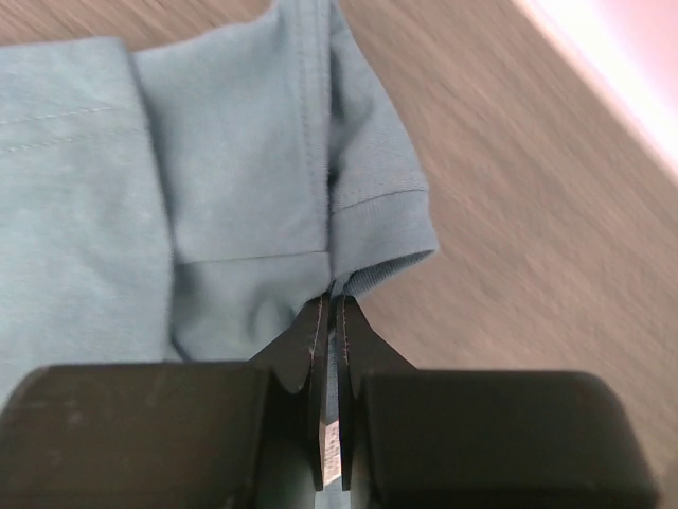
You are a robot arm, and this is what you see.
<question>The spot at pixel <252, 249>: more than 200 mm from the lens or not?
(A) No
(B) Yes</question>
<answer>A</answer>
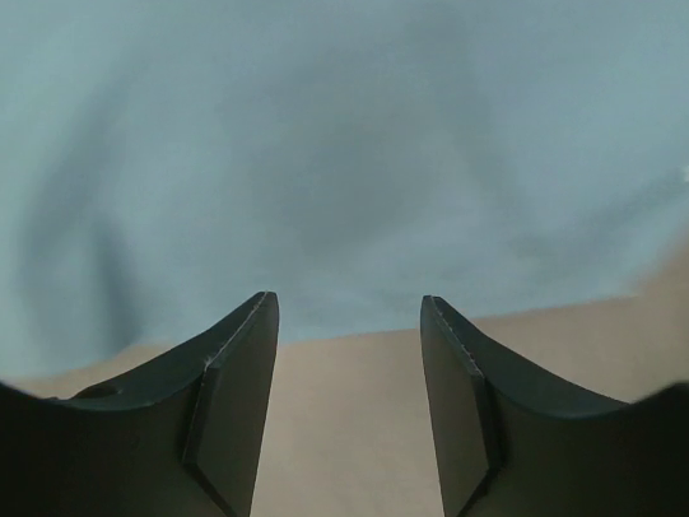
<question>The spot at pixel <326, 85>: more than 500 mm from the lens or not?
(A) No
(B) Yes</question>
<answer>A</answer>
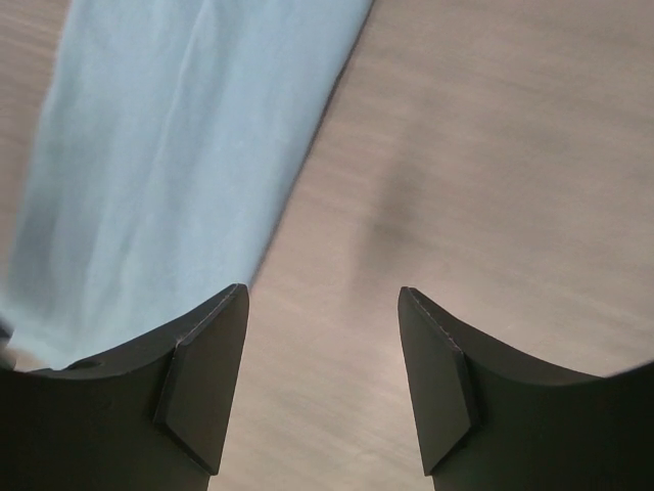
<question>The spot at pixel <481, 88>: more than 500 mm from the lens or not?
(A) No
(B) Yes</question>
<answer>A</answer>
